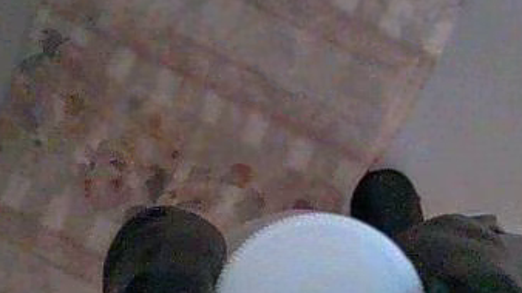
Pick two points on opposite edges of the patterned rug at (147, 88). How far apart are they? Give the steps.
Real size: about 37.2 cm
Endpoints: (30, 35), (355, 184)
Apparent size = sqrt((355 - 30)^2 + (184 - 35)^2) = 358 px
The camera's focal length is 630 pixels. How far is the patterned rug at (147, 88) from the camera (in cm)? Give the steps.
Depth = focal length * real size / apparent size = 630 * 37.2 / 358 = 65.5 cm
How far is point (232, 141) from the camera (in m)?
0.657
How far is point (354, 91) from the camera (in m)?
0.638
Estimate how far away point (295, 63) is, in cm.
64.0
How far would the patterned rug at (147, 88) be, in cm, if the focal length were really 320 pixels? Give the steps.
Depth = focal length * real size / apparent size = 320 * 37.2 / 358 = 33.3 cm
